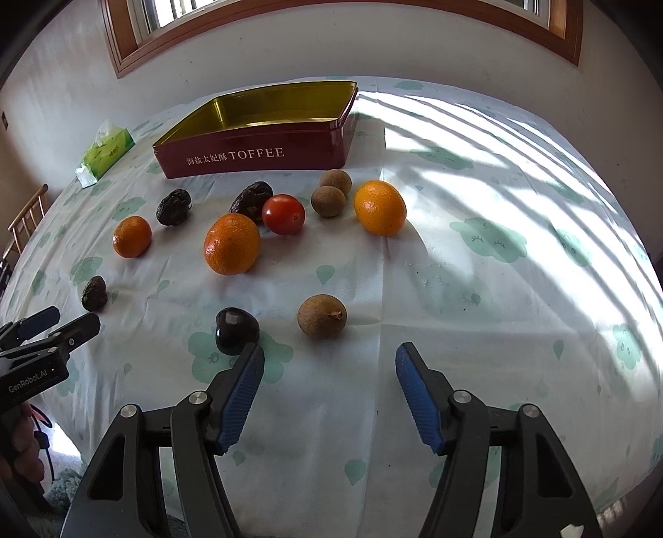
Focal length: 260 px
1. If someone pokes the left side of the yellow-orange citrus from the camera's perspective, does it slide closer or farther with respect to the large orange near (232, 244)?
farther
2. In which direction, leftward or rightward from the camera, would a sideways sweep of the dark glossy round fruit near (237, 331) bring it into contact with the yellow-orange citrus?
rightward
